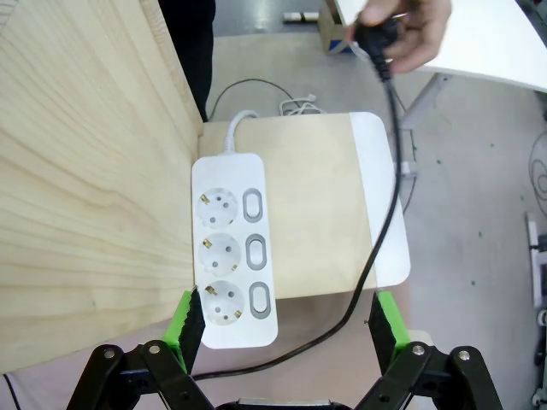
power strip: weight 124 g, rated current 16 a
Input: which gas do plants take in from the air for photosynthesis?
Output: carbon dioxide
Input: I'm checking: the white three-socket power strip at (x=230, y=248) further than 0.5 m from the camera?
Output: No
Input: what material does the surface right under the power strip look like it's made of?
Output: wood
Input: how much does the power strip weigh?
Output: the power strip weighs 124 g.
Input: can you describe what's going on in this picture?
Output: a robot gripper with green-tipped fingers is at the bottom of the view, near a white power strip lying on a light wooden surface. a person's hand at the top is holding the end of a black cable that runs down toward the gripper. there's a grey floor with some cables and a white tabletop in the background.
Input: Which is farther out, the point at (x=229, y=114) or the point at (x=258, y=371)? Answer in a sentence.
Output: Of the point at (x=229, y=114) and the point at (x=258, y=371), the one with the larger depth is the point at (x=229, y=114).
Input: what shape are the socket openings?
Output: round
